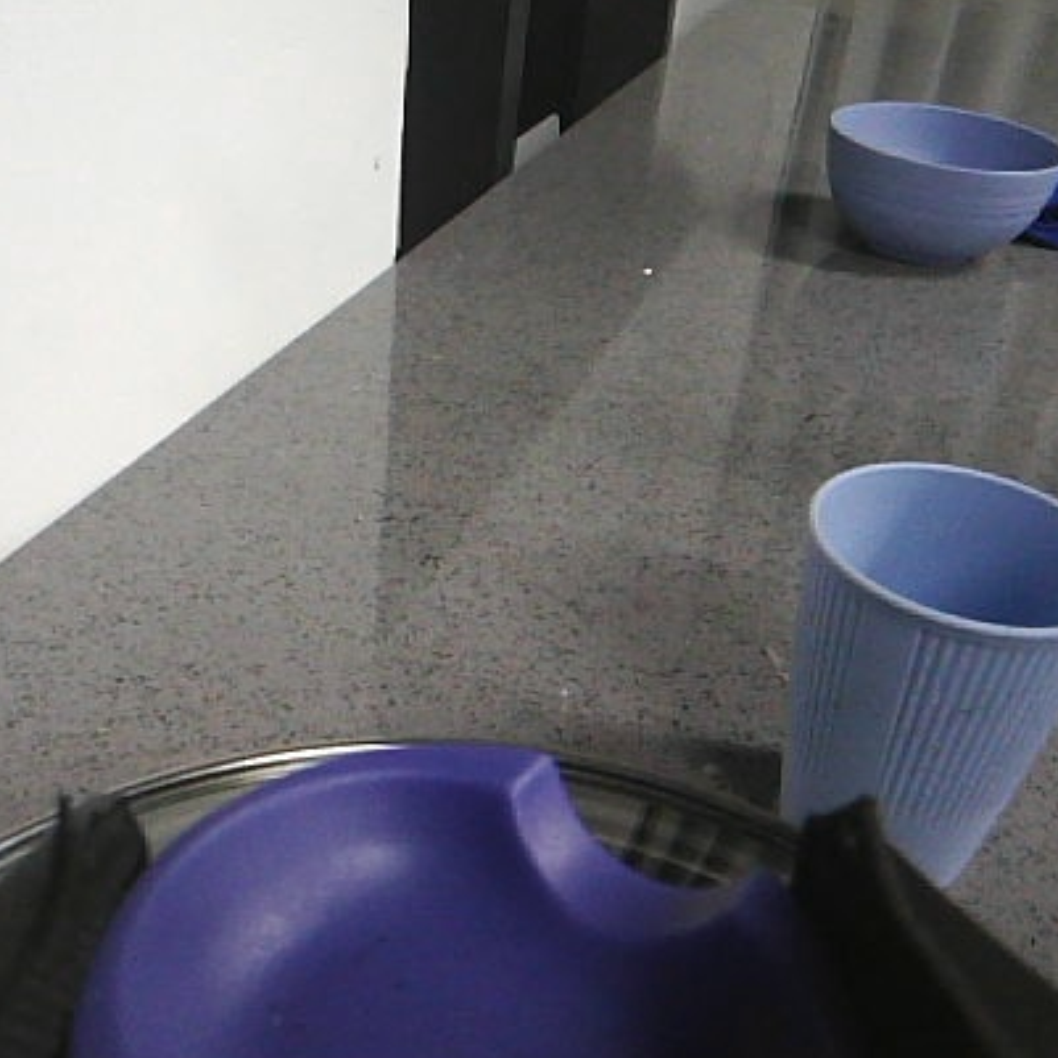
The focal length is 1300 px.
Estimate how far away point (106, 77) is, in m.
0.44
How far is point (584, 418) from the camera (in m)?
0.60
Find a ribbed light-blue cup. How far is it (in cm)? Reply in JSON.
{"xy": [953, 647], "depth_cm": 31.0}
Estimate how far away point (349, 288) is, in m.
0.69
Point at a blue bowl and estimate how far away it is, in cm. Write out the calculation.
Position in the image: (943, 180)
Opposite edges: (826, 174), (1051, 197)
Span in the image = √((1051 − 826)² + (197 − 174)²) = 226 px
True span ≈ 13.0 cm
Distance = focal length × true span ÷ span in the image = 1300 × 13.0 ÷ 226 = 74.8 cm
